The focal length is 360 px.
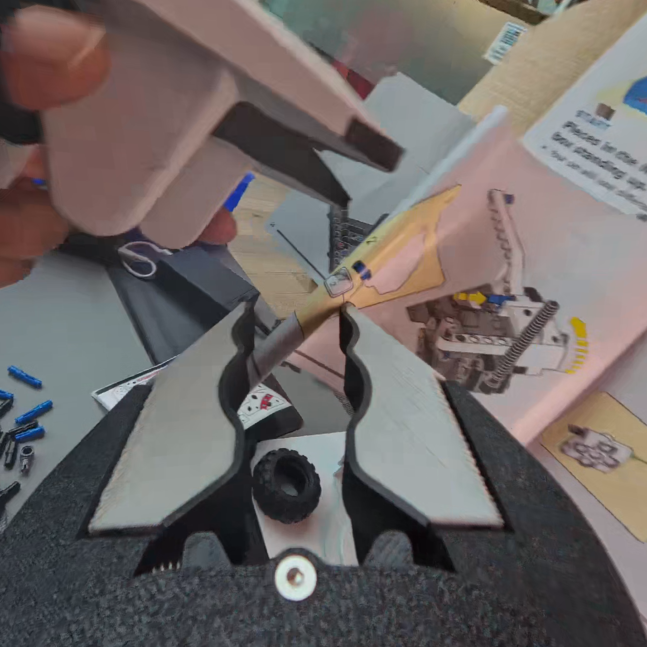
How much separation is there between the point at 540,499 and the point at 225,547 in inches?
9.07

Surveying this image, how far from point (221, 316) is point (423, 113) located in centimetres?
26.7

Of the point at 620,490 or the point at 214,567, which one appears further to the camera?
the point at 620,490

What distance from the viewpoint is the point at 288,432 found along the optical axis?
0.342 m

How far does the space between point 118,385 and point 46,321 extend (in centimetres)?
8.8

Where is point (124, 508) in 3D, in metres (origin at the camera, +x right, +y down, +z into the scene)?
(-0.036, 0.033, 0.060)

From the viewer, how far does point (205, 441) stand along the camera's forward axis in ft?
0.244

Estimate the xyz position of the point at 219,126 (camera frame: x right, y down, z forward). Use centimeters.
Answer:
(-3.8, -6.9, 13.0)

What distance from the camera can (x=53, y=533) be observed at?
5.6cm

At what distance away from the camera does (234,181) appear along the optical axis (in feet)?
0.454

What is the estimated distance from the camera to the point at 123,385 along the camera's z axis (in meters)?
0.283

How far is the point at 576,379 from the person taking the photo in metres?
0.164

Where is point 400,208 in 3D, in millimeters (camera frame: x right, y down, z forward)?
(28, -43, 145)

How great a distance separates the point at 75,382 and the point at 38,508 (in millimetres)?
256

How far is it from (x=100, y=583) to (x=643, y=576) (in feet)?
0.629

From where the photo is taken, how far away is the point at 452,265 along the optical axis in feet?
0.516

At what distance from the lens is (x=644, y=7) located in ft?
0.648

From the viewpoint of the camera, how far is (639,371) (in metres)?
0.161

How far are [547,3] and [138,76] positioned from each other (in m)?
4.560
